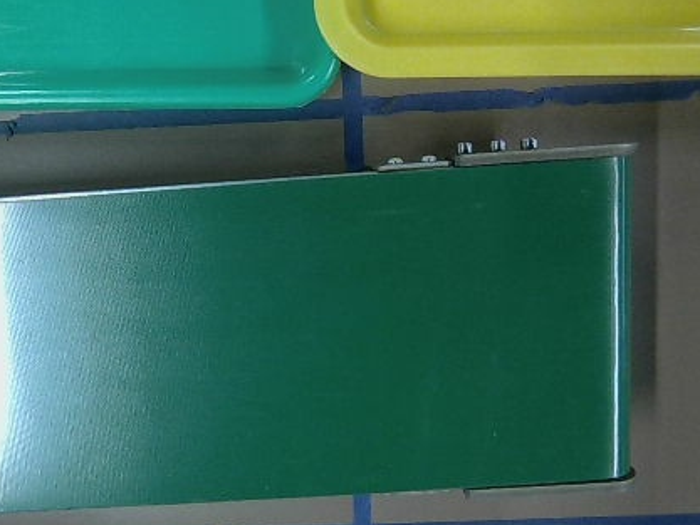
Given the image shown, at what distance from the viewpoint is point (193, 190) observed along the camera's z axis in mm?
341

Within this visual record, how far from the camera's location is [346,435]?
360mm

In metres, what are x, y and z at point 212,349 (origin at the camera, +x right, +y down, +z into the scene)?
(-0.063, 0.040, 0.352)

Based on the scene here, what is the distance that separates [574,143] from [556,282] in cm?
9.6

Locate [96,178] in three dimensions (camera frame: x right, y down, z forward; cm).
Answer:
(-13.4, -4.5, 40.6)

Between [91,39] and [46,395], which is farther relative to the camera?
[91,39]

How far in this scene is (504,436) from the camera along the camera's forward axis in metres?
0.36

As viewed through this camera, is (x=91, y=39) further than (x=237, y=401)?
Yes

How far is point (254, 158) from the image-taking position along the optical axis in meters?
0.41

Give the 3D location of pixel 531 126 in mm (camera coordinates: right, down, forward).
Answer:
(93, -70, 413)

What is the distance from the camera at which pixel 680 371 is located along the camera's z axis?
43.9 cm

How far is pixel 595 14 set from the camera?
1.323 feet

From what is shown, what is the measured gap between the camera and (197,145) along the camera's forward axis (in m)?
0.41

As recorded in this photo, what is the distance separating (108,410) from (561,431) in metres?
0.21

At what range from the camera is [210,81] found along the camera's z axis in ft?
1.27

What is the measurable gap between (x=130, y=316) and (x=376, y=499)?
7.29 inches

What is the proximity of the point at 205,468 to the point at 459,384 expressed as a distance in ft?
0.41

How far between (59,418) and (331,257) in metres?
0.15

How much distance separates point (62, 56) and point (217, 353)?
0.17 metres

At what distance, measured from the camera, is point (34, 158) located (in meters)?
0.40

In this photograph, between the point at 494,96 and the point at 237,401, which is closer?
the point at 237,401
